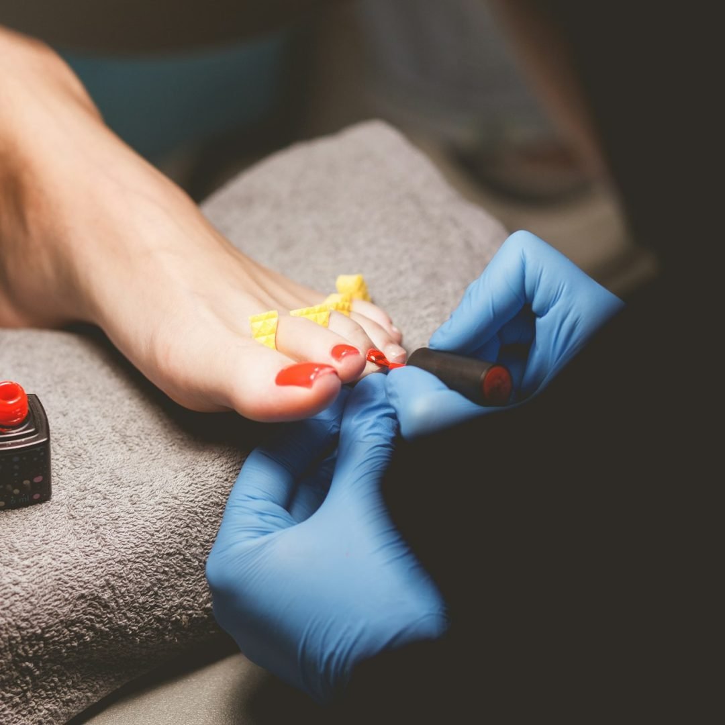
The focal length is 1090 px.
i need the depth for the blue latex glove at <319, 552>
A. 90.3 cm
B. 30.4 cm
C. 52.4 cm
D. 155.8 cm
C
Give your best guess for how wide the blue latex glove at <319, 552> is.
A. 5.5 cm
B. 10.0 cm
B
